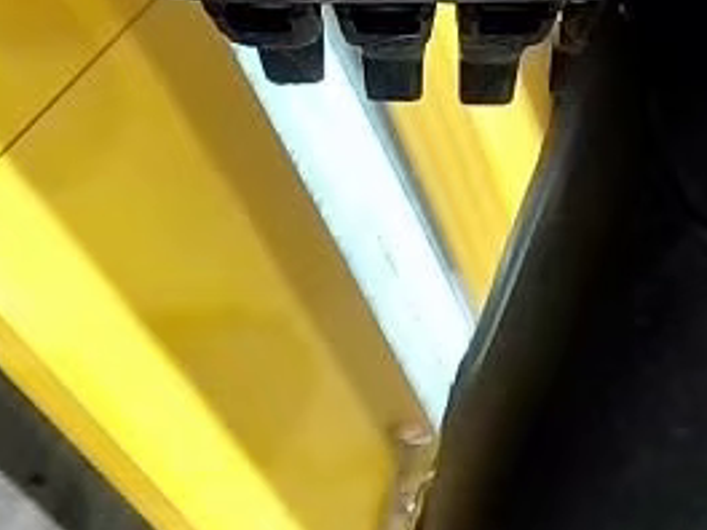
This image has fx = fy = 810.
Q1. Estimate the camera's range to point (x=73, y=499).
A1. 90.2 centimeters

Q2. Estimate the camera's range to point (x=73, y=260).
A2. 65.4 centimeters

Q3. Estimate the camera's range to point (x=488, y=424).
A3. 9.3 centimeters

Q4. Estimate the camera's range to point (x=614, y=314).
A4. 7.5 centimeters

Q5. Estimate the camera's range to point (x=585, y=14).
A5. 11.0 centimeters

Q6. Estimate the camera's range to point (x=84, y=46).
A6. 69.3 centimeters

